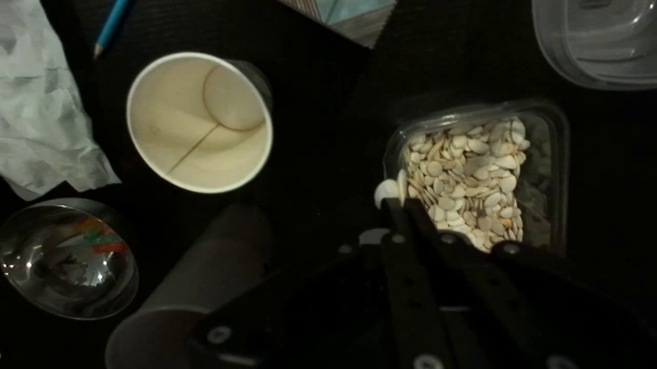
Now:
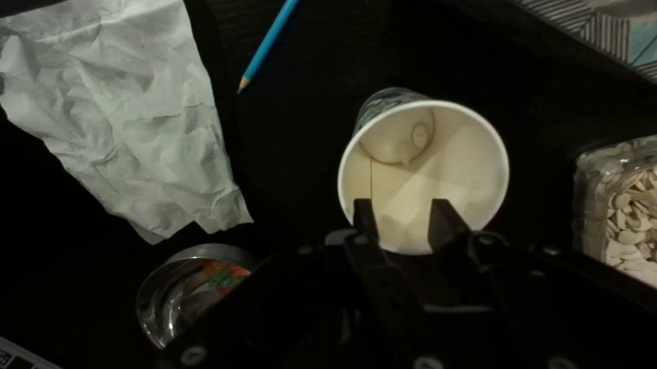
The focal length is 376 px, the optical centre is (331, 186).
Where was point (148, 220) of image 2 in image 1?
[21, 177]
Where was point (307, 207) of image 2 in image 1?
hidden
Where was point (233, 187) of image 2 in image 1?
[93, 146]
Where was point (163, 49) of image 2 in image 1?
[20, 15]
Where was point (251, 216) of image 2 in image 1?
[118, 176]
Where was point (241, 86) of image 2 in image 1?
[96, 52]
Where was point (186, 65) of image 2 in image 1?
[42, 30]
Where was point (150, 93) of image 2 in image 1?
[14, 56]
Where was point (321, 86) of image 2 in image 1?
hidden
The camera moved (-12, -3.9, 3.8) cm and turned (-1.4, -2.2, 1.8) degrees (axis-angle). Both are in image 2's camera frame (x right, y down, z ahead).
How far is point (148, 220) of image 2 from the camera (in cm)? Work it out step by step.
Match in image 1: (21, 177)
Lens distortion: small
Without the rotation = (21, 177) rotated by (1.4, 2.2, -1.8) degrees = (44, 177)
Disparity in x = 44 - 148 = -104 px
Pixels from centre = 44 - 331 = -287 px
Depth = (focal length · move right - pixels from centre · move ahead) / disparity = (376 · (-12) - (-287) · 3.8) / (-104) = (-4512 - (-1090.6)) / (-104) = -3421.4 / (-104) = 32.9 cm
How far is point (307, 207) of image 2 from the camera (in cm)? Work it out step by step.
Match in image 1: hidden, so can't triangulate
Depth ≈ 32.9 cm
